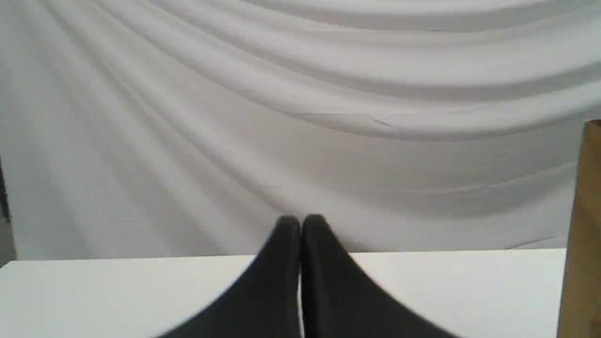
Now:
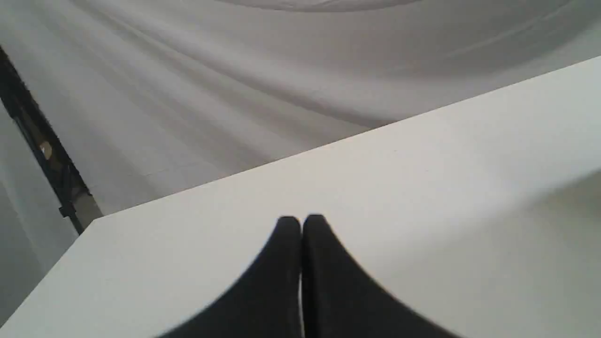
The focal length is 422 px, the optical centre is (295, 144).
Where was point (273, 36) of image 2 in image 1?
[250, 126]
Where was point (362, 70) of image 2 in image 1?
[321, 181]
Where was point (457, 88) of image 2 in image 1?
[400, 224]
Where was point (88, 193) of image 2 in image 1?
[7, 223]
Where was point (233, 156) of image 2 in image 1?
[172, 227]
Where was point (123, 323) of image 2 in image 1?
out of view
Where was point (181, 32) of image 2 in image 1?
[164, 95]
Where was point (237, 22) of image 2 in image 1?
[220, 104]
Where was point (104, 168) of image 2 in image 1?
[35, 202]
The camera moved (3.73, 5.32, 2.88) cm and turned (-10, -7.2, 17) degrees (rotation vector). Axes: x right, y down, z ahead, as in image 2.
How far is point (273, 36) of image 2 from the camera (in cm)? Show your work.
Same point in image 1: (250, 126)
Lens distortion: small
Corrected for the turn = (250, 126) rotated by (10, 7.2, -17) degrees = (288, 59)
Shift in y = 59 - 36 = 23 px
Pixels from centre = 59 - 144 = -85 px
Depth = (focal length · move down - pixels from centre · move ahead) / shift = (422 · 5.32 - (-85) · 2.88) / 23 = (2245.04 - (-244.8)) / 23 = 2489.84 / 23 = 108.3 cm
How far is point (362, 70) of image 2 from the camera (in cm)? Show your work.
Same point in image 1: (321, 181)
Lens distortion: small
Corrected for the turn = (321, 181) rotated by (10, 7.2, -17) degrees = (373, 91)
Shift in y = 91 - 70 = 21 px
Pixels from centre = 91 - 144 = -53 px
Depth = (focal length · move down - pixels from centre · move ahead) / shift = (422 · 5.32 - (-53) · 2.88) / 21 = (2245.04 - (-152.64)) / 21 = 2397.68 / 21 = 114.2 cm
